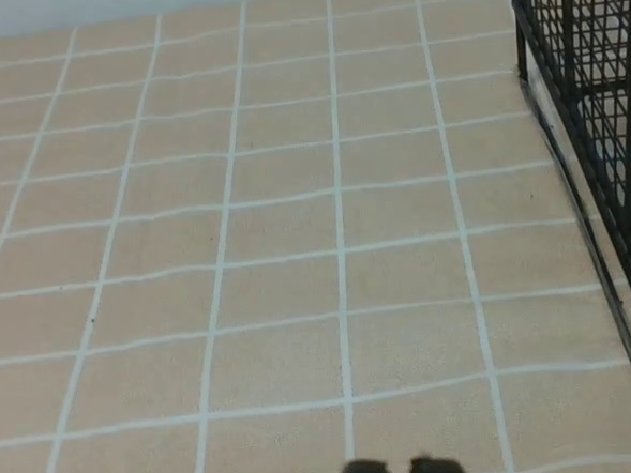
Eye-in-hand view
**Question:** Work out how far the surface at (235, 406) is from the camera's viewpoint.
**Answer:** Approximately 32.3 centimetres.

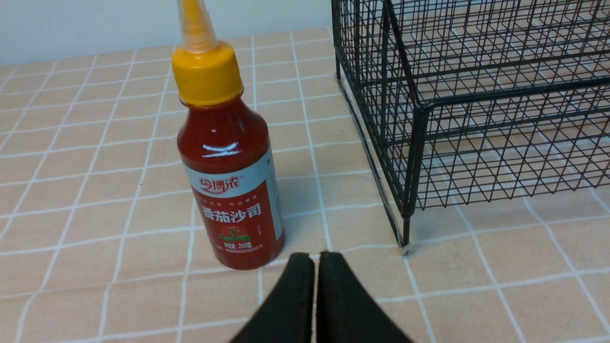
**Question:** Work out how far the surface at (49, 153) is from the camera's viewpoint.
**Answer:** Approximately 39.5 centimetres.

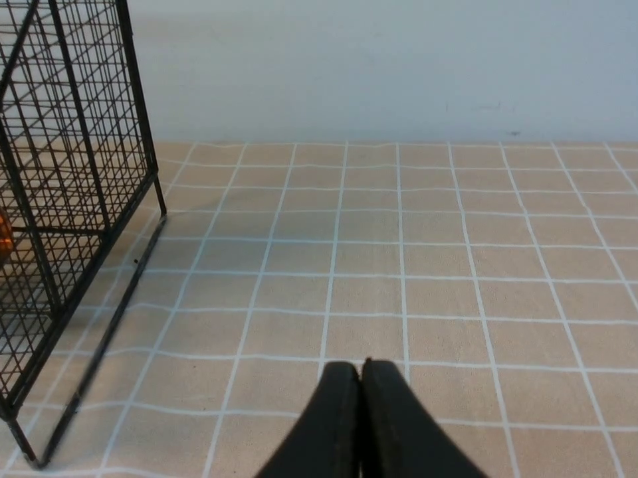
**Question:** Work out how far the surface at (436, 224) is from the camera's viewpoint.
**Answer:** Approximately 46.3 centimetres.

